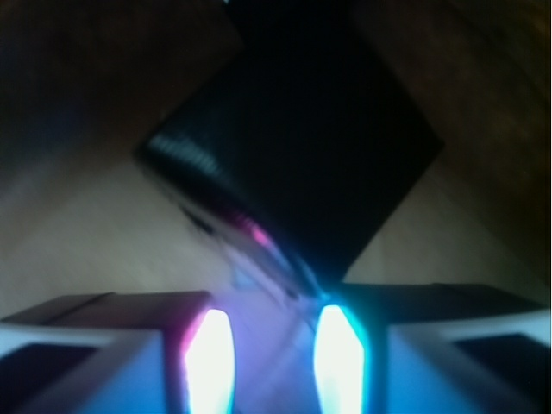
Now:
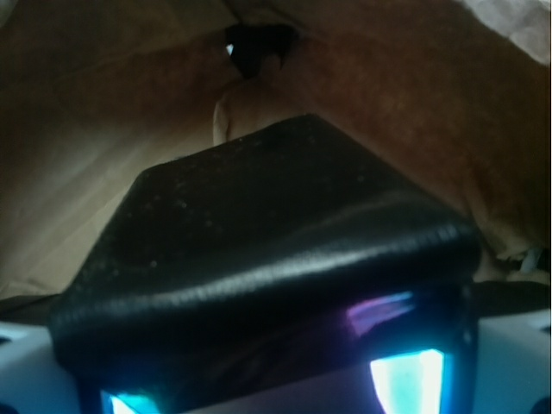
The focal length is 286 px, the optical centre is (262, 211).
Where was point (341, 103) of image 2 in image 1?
[432, 99]
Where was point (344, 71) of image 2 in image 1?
[444, 46]
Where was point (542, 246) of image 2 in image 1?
moved
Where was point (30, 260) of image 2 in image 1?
out of view
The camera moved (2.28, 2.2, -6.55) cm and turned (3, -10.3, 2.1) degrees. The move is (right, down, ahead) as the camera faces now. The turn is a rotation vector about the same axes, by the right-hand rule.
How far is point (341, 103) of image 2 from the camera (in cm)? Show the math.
Match in image 1: (432, 99)
Lens distortion: too large to triangulate
Estimated depth ≈ 13.6 cm
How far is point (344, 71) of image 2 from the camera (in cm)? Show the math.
Match in image 1: (444, 46)
Lens distortion: too large to triangulate
Estimated depth ≈ 13.2 cm
